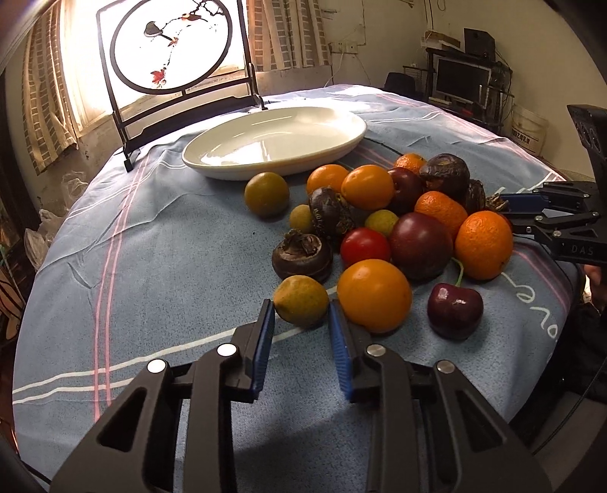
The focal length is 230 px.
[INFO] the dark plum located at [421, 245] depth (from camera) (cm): 11.5
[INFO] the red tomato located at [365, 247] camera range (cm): 12.8
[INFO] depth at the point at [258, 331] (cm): 8.8
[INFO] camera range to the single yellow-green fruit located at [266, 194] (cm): 18.1
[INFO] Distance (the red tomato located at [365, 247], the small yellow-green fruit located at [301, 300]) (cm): 4.8
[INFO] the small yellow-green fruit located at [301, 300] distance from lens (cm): 11.0
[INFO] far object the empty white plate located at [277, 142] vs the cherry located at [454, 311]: empty white plate
